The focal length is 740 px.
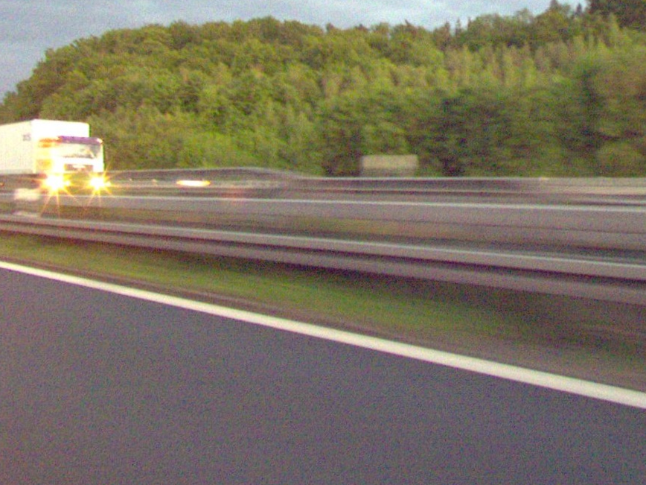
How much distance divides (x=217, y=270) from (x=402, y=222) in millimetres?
3933

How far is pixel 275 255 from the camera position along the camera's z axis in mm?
9213

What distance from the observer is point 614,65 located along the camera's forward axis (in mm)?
70920

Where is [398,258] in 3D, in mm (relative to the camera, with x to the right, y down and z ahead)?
(796, 166, 7724)

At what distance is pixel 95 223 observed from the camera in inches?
579

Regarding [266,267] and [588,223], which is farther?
[266,267]

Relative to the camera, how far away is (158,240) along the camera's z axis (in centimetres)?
1168

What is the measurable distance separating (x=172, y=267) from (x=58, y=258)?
9.49ft

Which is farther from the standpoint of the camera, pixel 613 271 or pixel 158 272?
pixel 158 272

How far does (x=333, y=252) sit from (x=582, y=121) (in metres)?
72.8

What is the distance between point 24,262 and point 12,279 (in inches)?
90.1

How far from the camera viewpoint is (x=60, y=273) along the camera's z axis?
13200mm

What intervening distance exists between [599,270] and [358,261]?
3004mm

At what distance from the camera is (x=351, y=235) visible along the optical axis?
935cm

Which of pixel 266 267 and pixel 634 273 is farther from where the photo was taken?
pixel 266 267

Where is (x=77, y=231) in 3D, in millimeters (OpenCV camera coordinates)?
(-4235, -243, 14061)

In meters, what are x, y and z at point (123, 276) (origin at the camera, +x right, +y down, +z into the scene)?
(-2.84, 0.44, 11.64)

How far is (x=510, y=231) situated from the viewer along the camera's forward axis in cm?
698

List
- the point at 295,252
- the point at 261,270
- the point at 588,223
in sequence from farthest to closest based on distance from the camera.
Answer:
the point at 261,270
the point at 295,252
the point at 588,223

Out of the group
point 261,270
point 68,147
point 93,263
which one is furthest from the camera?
point 68,147

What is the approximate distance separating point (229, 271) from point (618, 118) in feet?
228

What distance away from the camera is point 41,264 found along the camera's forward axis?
14073mm

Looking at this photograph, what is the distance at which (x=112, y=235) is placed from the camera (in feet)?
42.6
